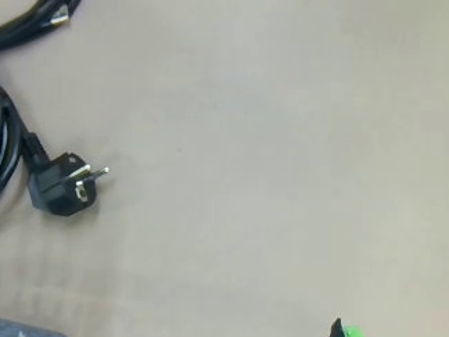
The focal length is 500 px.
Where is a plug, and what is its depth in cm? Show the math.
Location: (61, 180)
Edge pixels: (41, 210), (68, 152)
Size in the image = sqrt((68 - 41)^2 + (210 - 152)^2) = 64 px
Real size: about 4.0 cm
Depth = focal length * real size / size in the image = 500 * 4.0 / 64 = 31.2 cm
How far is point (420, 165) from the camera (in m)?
0.312
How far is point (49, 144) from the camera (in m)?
0.332
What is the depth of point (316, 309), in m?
0.319
